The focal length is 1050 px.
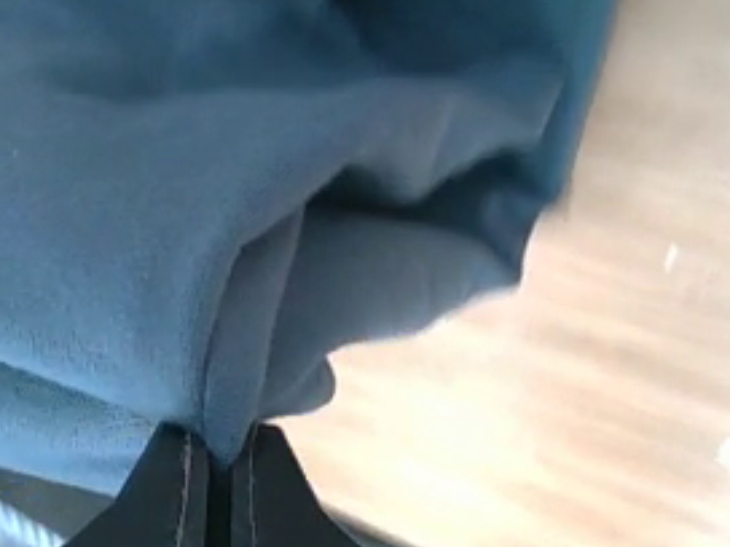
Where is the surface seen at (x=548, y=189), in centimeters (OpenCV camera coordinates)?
(4.5, -2.1, 26.9)

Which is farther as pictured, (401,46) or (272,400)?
(401,46)

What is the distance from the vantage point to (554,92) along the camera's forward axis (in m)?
0.25

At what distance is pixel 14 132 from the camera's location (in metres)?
0.17

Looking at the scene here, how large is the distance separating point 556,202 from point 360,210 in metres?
0.09

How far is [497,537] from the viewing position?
1.172ft

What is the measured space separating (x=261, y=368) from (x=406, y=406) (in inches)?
8.46

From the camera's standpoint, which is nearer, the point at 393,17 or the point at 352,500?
the point at 393,17

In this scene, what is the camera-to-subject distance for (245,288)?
0.469 ft

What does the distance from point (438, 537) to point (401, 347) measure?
8.1 cm

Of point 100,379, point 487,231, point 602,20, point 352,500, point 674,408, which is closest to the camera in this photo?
point 100,379

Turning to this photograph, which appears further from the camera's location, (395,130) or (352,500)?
(352,500)

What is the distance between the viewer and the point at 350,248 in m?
0.19

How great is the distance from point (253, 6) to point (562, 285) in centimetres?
11.1

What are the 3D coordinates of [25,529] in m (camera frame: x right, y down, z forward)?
(-0.179, 0.135, 0.534)

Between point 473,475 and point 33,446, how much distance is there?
0.704 feet

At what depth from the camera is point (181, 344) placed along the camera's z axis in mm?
132

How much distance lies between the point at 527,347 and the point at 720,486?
6.4 centimetres

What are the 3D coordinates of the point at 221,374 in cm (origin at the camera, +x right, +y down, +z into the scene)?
(-1.8, 1.3, 13.2)

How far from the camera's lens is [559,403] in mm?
314

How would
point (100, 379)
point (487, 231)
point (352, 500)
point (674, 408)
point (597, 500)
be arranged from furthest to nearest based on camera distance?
point (352, 500) > point (597, 500) > point (674, 408) > point (487, 231) > point (100, 379)

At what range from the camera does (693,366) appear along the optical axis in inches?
11.15

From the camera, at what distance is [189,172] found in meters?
0.15
